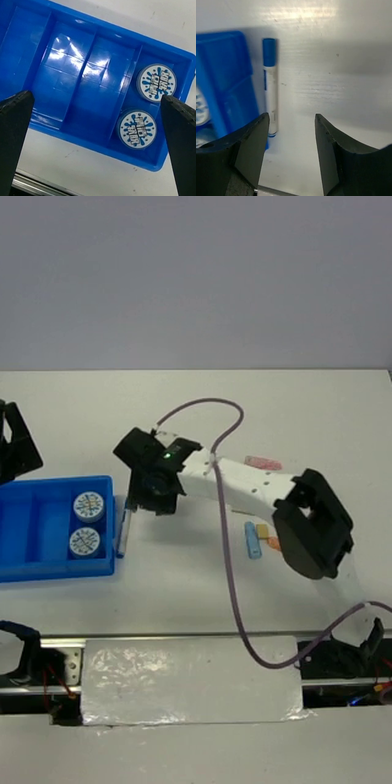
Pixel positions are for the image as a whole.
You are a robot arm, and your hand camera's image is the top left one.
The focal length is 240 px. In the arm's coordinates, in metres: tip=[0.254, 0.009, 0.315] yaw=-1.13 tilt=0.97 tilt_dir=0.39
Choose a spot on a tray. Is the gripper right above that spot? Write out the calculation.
Tray: pixel (56, 63)
Going straight down, the gripper lands at: (88, 94)
Error right in the picture ≈ -0.062 m
Error up in the picture ≈ 0.057 m
Picture right, in the arm's axes = (cos(yaw), sin(yaw)) = (cos(-1.13), sin(-1.13)) = (0.427, -0.904)
Picture up, in the arm's axes = (-sin(yaw), cos(yaw)) = (0.904, 0.427)
Move = error right · picture right + error up · picture up = -0.062 · (0.427, -0.904) + 0.057 · (0.904, 0.427) = (0.025, 0.080) m
New position = tip + move = (0.254, 0.009) + (0.025, 0.080) = (0.279, 0.089) m
Length of the move = √(0.025² + 0.080²) = 0.084 m
Lined up (within 0.02 m)? 0.084 ≥ 0.02, so no
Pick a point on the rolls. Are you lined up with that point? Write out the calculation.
Rolls: pixel (137, 128)
Going straight down, the gripper lands at: (88, 94)
Error right in the picture ≈ 0.079 m
Error up in the picture ≈ -0.054 m
Picture right, in the arm's axes = (cos(yaw), sin(yaw)) = (cos(-1.13), sin(-1.13)) = (0.427, -0.904)
Picture up, in the arm's axes = (-sin(yaw), cos(yaw)) = (0.904, 0.427)
Move = error right · picture right + error up · picture up = 0.079 · (0.427, -0.904) + (-0.054) · (0.904, 0.427) = (-0.015, -0.094) m
New position = tip + move = (0.254, 0.009) + (-0.015, -0.094) = (0.239, -0.085) m
Length of the move = √((-0.015)² + (-0.094)²) = 0.095 m
Lined up (within 0.02 m)? 0.095 ≥ 0.02, so no
